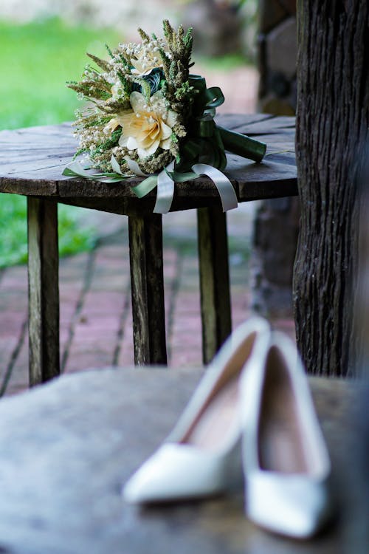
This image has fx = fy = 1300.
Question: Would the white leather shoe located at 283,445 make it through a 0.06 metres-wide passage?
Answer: No.

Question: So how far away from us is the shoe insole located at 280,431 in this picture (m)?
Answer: 1.27 metres.

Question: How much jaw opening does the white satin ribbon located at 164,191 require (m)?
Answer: 0.02 metres.

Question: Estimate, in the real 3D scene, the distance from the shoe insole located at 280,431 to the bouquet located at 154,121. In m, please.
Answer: 0.72 metres.

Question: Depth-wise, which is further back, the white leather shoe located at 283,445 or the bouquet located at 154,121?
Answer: The bouquet.

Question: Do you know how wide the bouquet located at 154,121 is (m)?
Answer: 0.25 metres.

